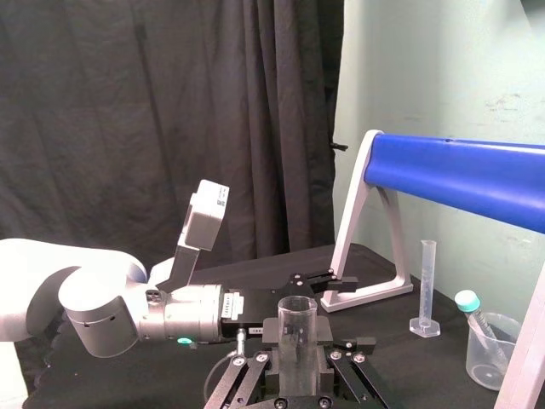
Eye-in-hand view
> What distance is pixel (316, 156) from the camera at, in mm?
869
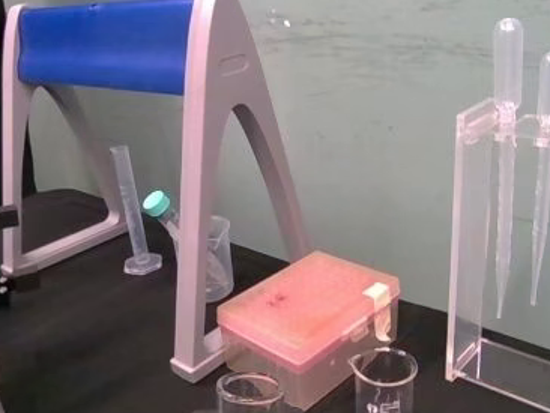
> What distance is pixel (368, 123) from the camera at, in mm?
809
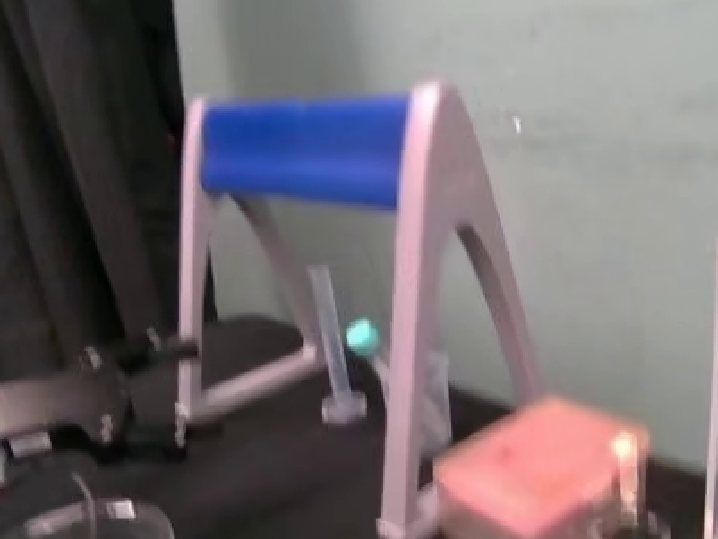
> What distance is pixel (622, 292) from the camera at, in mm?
785
